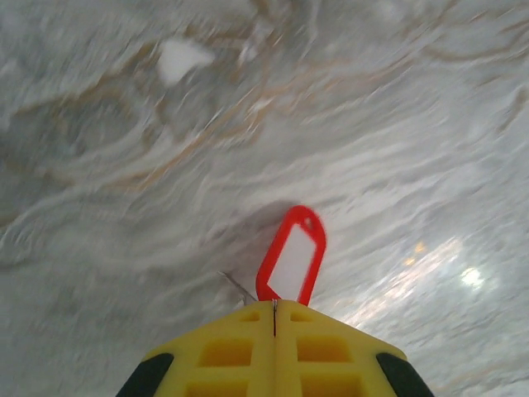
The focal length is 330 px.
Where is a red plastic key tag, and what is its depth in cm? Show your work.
Position in the image: (289, 269)
Edges: (268, 248), (320, 265)
Apparent span = √((320 - 268)² + (265 - 248)²) = 55 px
Physical span ≈ 2.2 cm
Distance = focal length · physical span / apparent span = 330 · 2.2 / 55 = 13.2 cm
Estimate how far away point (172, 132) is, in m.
0.13
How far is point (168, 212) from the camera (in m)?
0.13
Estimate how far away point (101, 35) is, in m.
0.13
